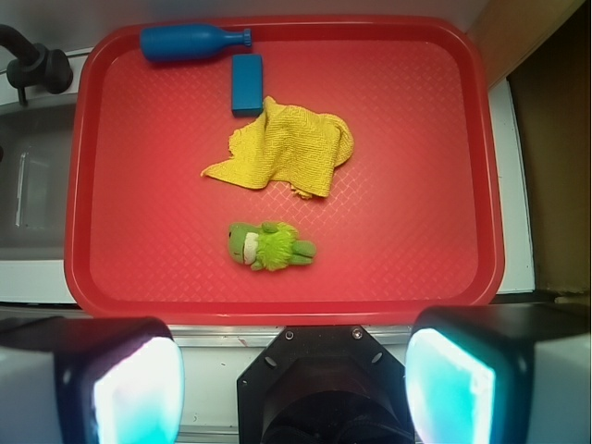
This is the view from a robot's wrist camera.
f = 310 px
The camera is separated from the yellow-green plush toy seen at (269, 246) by 282 millimeters.
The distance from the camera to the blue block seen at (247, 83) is 306 millimeters.
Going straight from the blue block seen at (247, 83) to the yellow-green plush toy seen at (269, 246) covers 167 millimeters.
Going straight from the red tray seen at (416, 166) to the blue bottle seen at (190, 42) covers 263 millimeters.
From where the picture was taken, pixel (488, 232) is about 284 millimeters away.
